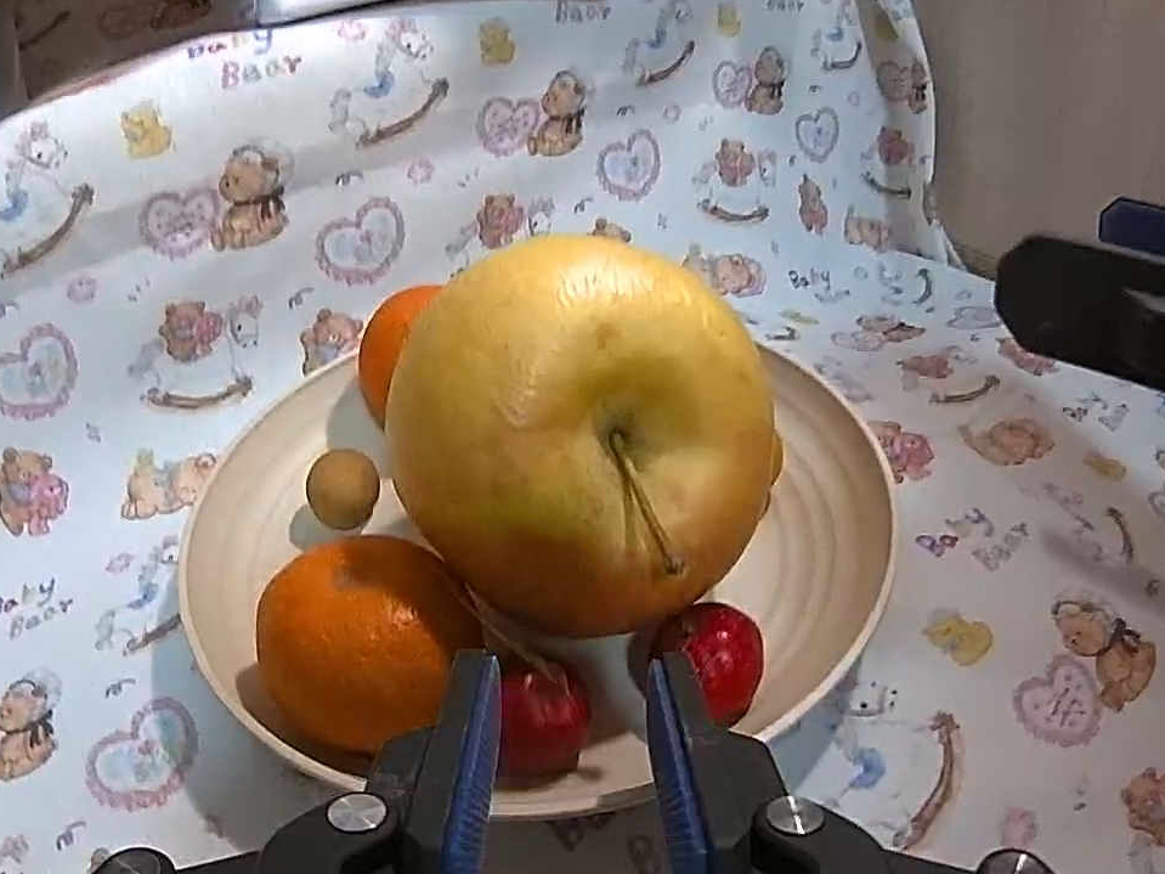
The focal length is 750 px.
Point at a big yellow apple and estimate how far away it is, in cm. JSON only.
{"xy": [577, 417], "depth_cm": 13.9}
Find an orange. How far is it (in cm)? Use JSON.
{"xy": [361, 625], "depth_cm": 14.4}
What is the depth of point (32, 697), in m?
0.180
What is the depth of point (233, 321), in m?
0.250
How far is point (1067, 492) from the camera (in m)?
0.218
